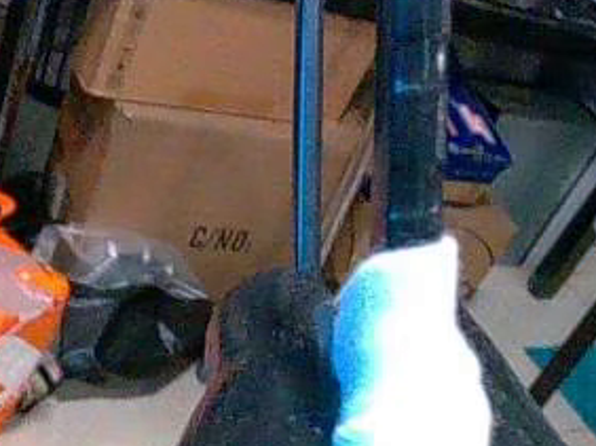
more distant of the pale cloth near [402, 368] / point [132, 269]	Point [132, 269]
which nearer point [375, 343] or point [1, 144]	Point [375, 343]
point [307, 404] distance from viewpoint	68 mm
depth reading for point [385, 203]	66 mm
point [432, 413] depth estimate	60 mm
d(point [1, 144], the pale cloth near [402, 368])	1234 mm
